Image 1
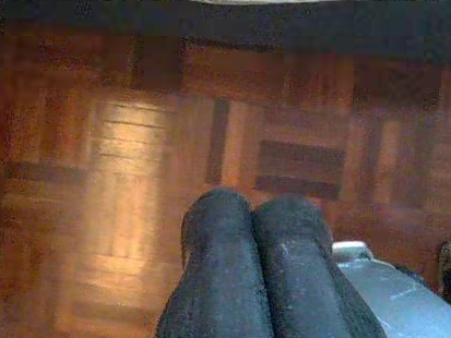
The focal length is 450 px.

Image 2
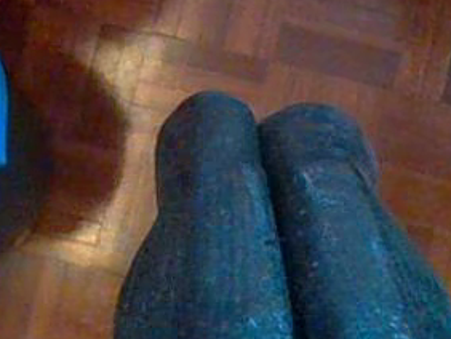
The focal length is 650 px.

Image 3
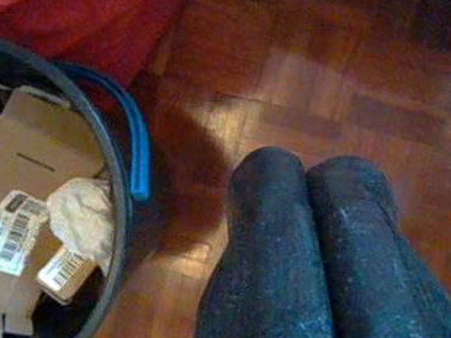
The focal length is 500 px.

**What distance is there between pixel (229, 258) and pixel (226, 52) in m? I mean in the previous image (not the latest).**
That's roughly 0.618 m.

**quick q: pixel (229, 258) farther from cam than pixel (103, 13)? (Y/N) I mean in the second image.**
N

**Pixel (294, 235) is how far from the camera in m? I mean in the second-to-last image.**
0.067 m or so.

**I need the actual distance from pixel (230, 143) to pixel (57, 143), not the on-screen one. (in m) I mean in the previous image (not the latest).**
That's roughly 0.623 m.

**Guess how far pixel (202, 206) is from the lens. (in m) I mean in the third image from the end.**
It's 0.091 m away.

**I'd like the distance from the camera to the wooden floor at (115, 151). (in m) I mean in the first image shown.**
Estimated at 0.681 m.

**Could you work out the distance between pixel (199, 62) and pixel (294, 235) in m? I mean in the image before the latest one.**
~0.612 m

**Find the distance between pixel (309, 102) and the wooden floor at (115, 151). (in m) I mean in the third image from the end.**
Approximately 0.307 m.

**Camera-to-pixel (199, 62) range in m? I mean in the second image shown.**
Roughly 0.667 m.

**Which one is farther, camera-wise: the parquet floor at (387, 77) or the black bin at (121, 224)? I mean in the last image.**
The parquet floor is the more distant one.

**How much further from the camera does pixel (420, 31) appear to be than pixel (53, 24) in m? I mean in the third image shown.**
Around 0.164 m, I think.

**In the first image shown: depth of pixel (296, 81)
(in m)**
Estimated at 0.683 m.

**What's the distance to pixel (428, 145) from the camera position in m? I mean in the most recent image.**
Roughly 0.642 m from the viewpoint.

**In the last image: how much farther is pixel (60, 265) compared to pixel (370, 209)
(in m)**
Depth difference is 0.435 m.

